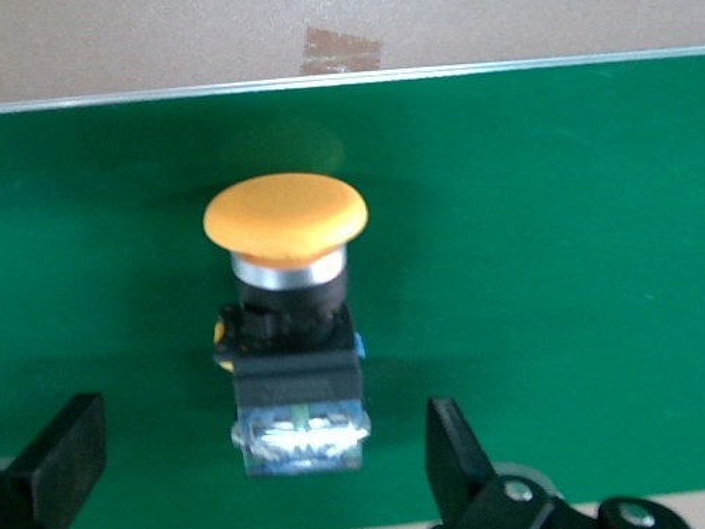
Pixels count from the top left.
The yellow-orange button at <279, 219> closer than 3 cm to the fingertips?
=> No
